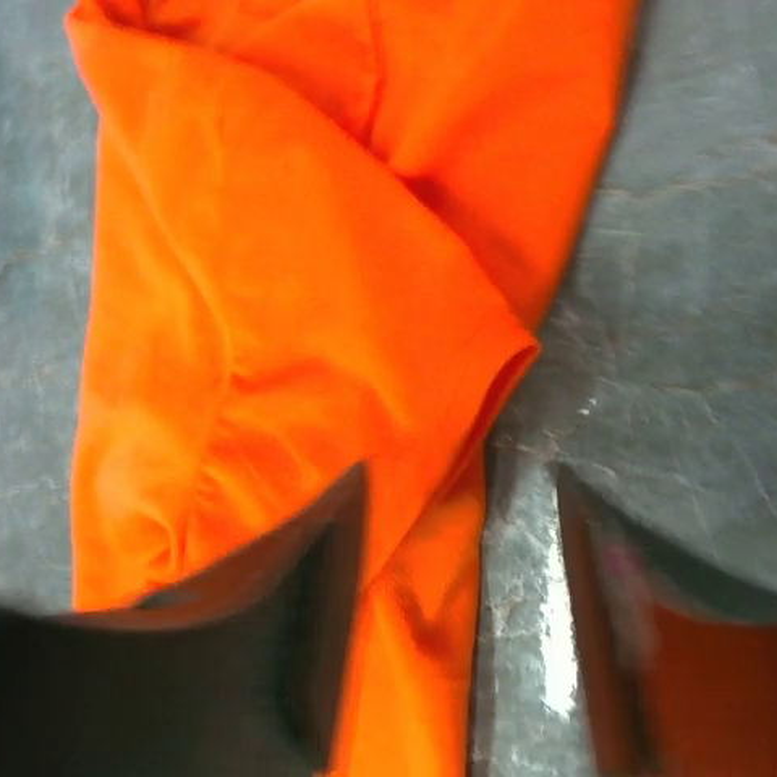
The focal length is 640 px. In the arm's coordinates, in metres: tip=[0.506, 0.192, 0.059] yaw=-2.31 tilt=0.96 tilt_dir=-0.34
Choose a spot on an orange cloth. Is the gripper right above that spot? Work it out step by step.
Orange cloth: pixel (345, 185)
Going straight down, the gripper lands at: (531, 459)
Gap right in the picture ≈ -0.044 m
Gap up in the picture ≈ 0.079 m
Picture right, in the arm's axes = (cos(yaw), sin(yaw)) = (cos(-2.31), sin(-2.31)) = (-0.674, -0.739)
Picture up, in the arm's axes = (-sin(yaw), cos(yaw)) = (0.739, -0.674)
Move = gap right × picture right + gap up × picture up = -0.044 × (-0.674, -0.739) + 0.079 × (0.739, -0.674) = (0.088, -0.021) m
Goal = tip + move = (0.506, 0.192) + (0.088, -0.021) = (0.594, 0.171) m
Distance to move = √(0.088² + (-0.021)²) = 0.090 m
Lined up (within 0.02 m)? 0.090 ≥ 0.02, so no
